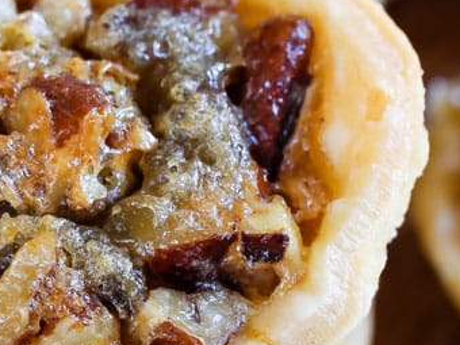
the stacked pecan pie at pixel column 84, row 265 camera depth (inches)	7.4
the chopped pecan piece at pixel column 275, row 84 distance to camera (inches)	7.7
